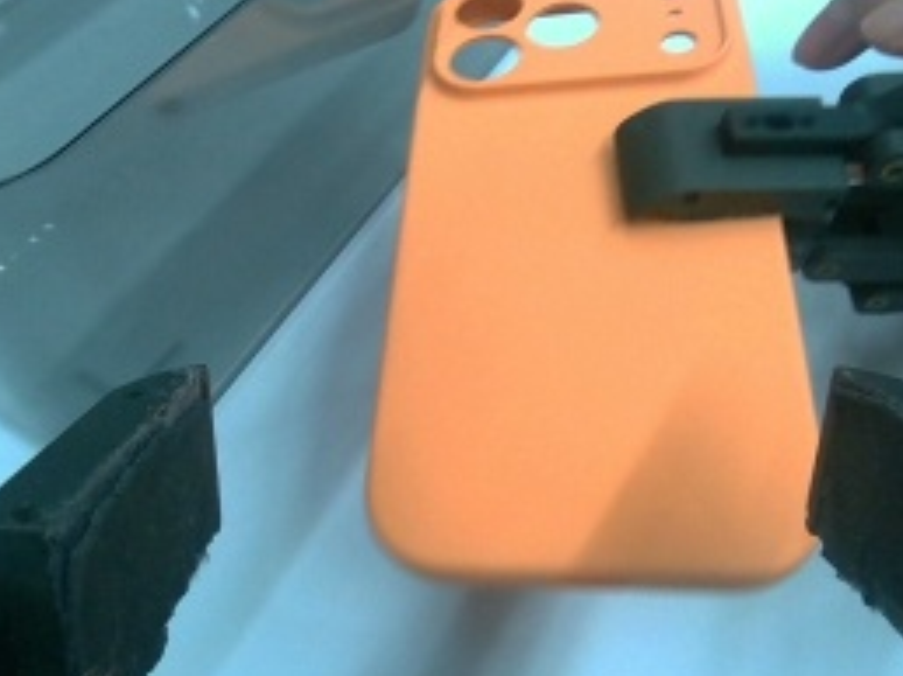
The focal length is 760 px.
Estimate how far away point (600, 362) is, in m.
0.131
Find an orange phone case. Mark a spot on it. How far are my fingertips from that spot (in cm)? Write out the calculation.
Where the fingertips would meet: pixel (512, 411), depth ≈ 11.4 cm
Orange phone case: pixel (593, 439), depth ≈ 12.5 cm
Forward = object depth - fingertip depth = 12.5 - 11.4 = 1.1 cm
Right of the fingertips ≈ 1.4 cm
Down from the fingertips ≈ 0.5 cm
Straight-line distance = √(forward² + right² + down²) = √(1.1² + 1.4² + 0.5²) = 1.8 cm
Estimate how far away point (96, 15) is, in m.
0.278
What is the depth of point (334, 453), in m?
0.197
